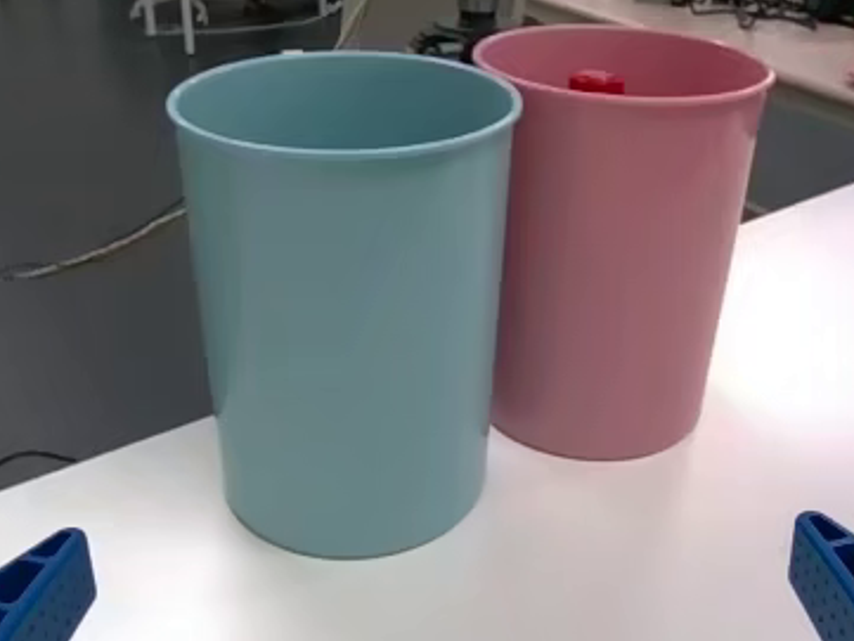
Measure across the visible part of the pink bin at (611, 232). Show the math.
True size ≈ 26.8 cm
Opposite edges: (622, 27), (622, 460)
Size in pixels = 460 − 27 = 433 px
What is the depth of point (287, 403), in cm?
43.2
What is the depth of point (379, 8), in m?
1.958
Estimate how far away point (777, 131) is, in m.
3.686
